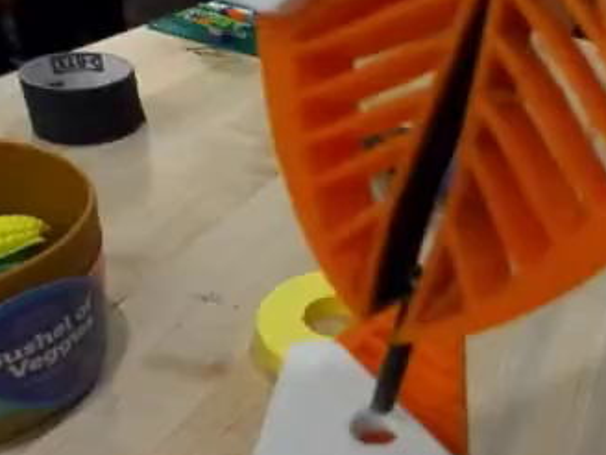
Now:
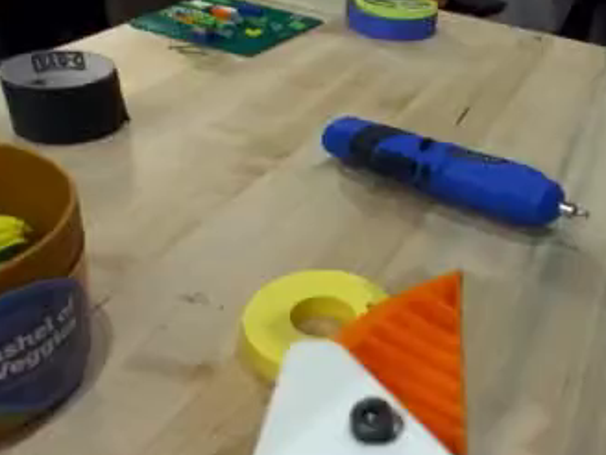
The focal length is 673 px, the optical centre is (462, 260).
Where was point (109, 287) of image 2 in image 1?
[126, 286]
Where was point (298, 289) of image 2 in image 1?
[311, 289]
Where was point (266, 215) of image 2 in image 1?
[280, 215]
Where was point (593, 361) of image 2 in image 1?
[605, 362]
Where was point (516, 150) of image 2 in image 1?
hidden
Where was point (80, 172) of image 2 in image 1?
[97, 173]
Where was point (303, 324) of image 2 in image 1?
[318, 323]
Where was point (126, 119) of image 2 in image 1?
[143, 120]
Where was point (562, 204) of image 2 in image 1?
hidden
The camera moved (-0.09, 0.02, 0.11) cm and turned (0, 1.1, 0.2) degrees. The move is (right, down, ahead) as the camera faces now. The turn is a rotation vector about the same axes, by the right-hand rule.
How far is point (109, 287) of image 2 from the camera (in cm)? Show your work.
In image 1: (126, 286)
Lens distortion: small
Without the rotation = (126, 286) rotated by (0, -1.1, -0.2) degrees = (110, 287)
Shift in x = 110 - 109 = 1 px, too small to triangulate
Estimated depth ≈ 41.3 cm
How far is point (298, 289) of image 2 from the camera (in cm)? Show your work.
In image 1: (311, 289)
Lens distortion: small
Without the rotation = (311, 289) rotated by (0, -1.1, -0.2) degrees = (297, 290)
Shift in x = 297 - 298 = -1 px, too small to triangulate
Estimated depth ≈ 40.8 cm
